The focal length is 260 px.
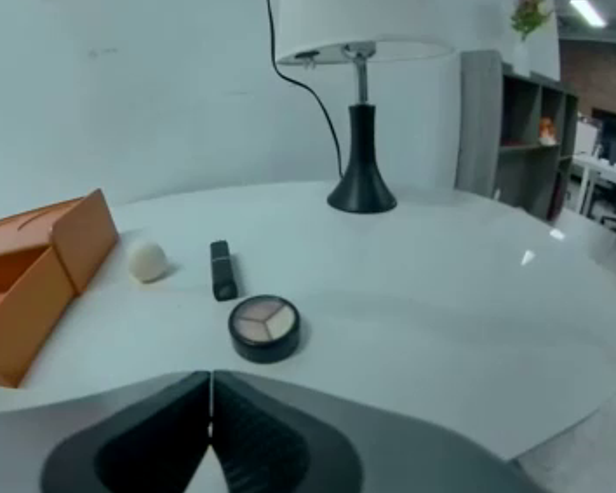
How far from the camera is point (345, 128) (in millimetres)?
626

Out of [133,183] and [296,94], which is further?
[296,94]

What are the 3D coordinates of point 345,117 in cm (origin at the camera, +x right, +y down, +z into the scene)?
(10.2, -30.3, 61.5)

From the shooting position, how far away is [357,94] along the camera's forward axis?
0.33m

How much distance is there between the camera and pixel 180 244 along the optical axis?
0.30 meters

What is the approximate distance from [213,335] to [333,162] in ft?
1.82

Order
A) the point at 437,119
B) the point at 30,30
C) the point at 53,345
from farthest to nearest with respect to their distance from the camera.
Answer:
1. the point at 437,119
2. the point at 30,30
3. the point at 53,345

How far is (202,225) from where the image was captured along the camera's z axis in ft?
1.14

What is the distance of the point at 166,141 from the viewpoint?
451mm

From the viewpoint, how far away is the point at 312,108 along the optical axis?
568mm

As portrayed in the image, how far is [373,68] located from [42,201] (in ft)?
2.73

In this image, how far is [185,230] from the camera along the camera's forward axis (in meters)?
0.33

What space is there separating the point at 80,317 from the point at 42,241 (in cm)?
8.8

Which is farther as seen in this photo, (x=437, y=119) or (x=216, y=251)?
(x=437, y=119)

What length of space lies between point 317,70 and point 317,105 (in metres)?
0.08

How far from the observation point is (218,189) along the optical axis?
1.622 ft

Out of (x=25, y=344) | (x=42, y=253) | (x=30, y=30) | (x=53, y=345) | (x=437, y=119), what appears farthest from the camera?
(x=437, y=119)

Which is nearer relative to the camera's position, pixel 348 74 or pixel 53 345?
pixel 53 345

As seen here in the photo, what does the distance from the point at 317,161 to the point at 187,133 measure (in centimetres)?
31.0

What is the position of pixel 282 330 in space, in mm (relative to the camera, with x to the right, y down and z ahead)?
(-15, 55, 170)

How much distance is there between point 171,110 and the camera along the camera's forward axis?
16.92 inches

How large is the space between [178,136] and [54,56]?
0.30m

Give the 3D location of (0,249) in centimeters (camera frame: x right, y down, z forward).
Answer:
(-31.9, 0.7, 15.5)
